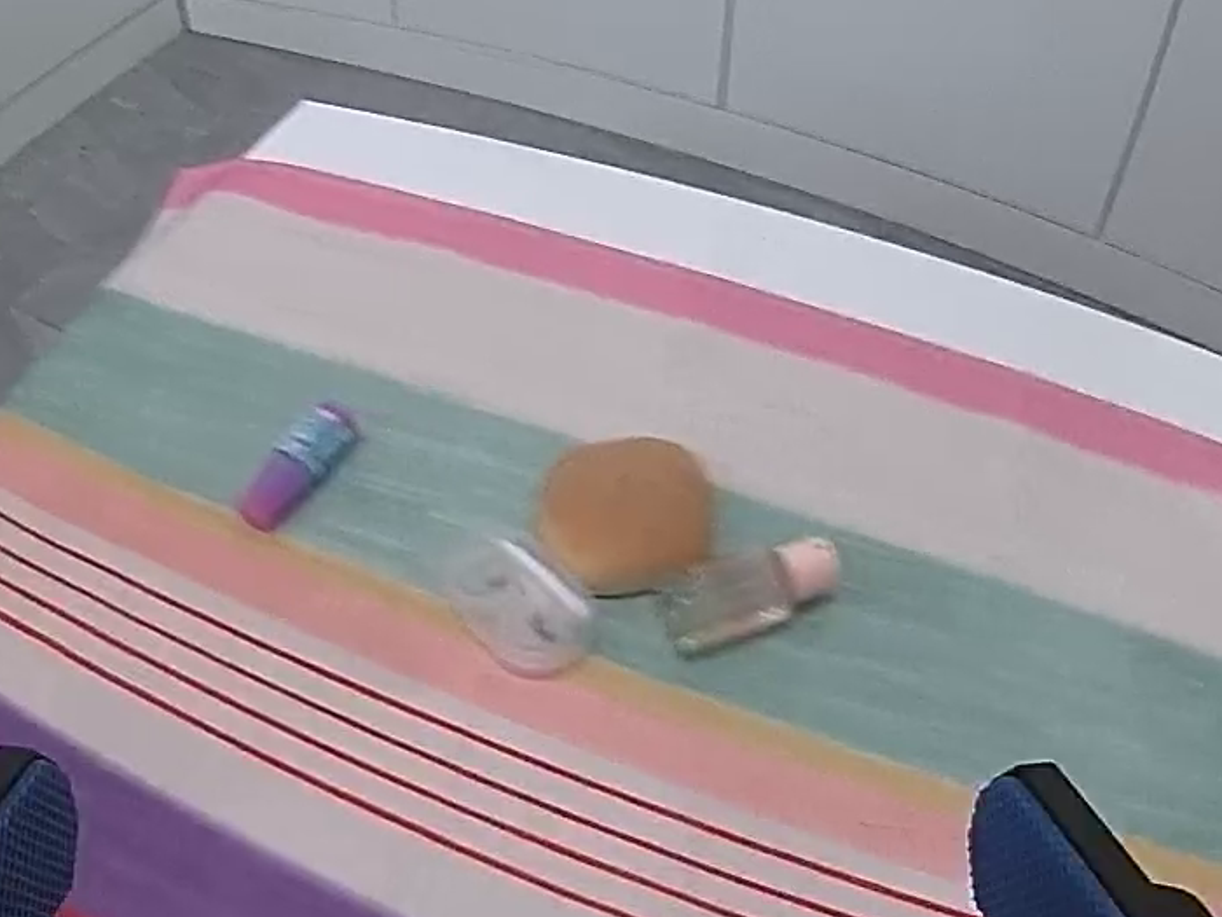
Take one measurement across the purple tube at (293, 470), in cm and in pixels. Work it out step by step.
True size ≈ 5.7 cm
Edges: (244, 522), (347, 413)
Apparent size = sqrt((347 - 244)^2 + (522 - 413)^2) = 150 px
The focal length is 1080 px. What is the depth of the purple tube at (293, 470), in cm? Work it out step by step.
Distance from the camera = focal length * true size / apparent size = 1080 * 5.7 / 150 = 41.0 cm
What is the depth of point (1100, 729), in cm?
32.8
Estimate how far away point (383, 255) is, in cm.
49.4
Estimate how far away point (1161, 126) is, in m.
0.93
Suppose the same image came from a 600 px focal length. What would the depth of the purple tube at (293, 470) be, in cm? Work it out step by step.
Distance from the camera = focal length * true size / apparent size = 600 * 5.7 / 150 = 22.8 cm
